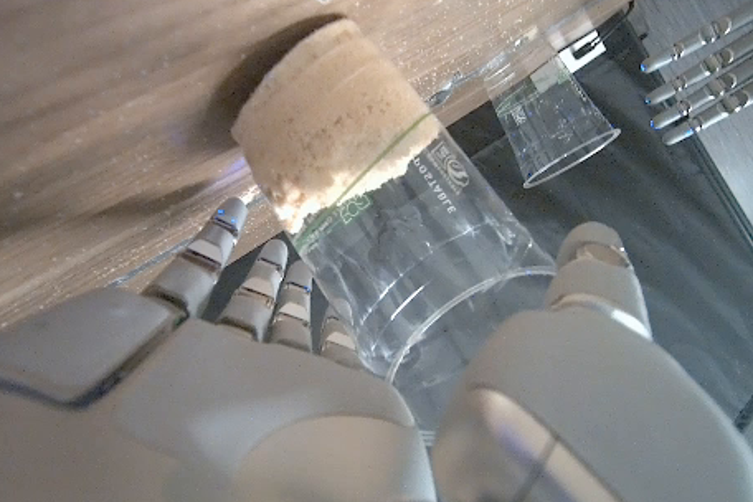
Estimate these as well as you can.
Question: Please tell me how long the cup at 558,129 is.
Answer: 12.8 cm

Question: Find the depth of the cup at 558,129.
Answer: 36.1 cm

